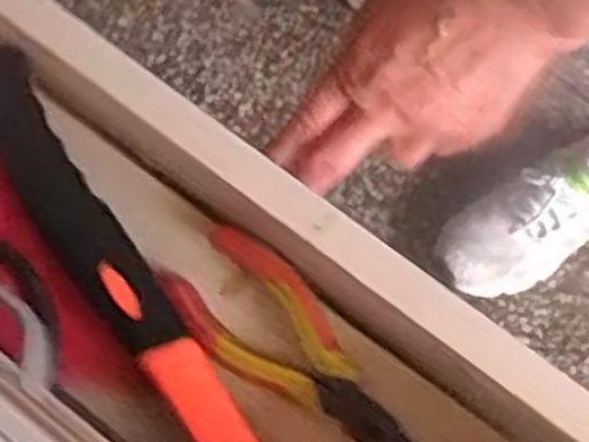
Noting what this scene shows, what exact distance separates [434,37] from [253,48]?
0.692 meters

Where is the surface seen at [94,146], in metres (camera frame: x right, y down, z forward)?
(-0.097, -0.037, 0.451)

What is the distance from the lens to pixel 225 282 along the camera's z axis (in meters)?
0.437

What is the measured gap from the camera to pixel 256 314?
0.434 meters

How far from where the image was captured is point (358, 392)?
41.9cm

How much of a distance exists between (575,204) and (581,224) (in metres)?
0.031

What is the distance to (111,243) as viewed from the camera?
17.68 inches

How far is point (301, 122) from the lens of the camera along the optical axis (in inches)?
17.11

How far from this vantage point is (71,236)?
0.452 metres

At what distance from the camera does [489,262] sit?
0.936 metres

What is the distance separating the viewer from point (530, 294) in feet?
3.143

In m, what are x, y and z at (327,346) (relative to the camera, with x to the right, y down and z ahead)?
(0.017, 0.059, 0.424)

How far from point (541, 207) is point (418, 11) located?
562 millimetres

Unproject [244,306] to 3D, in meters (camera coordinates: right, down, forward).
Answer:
(-0.023, 0.041, 0.435)

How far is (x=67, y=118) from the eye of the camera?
1.490ft
